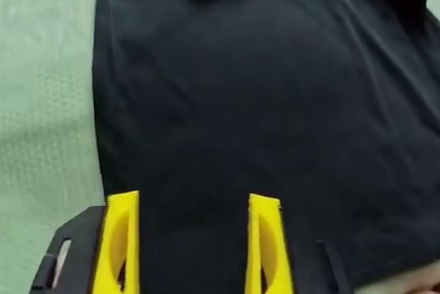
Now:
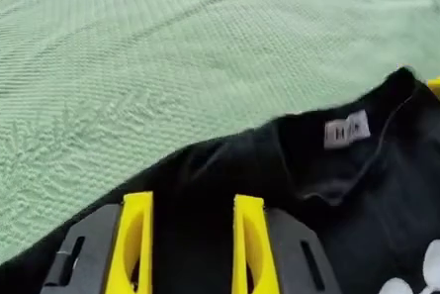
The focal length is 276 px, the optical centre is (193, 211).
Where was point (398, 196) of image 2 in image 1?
[366, 11]
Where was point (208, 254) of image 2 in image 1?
out of view
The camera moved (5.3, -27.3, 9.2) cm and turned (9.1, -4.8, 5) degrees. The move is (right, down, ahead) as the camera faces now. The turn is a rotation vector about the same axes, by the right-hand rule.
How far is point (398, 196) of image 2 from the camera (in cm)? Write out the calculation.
Same point in image 1: (366, 11)
Lens distortion: too large to triangulate
Estimated depth: about 25.6 cm
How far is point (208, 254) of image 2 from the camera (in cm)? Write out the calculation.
Same point in image 1: out of view, so can't triangulate
Estimated depth: about 21.9 cm
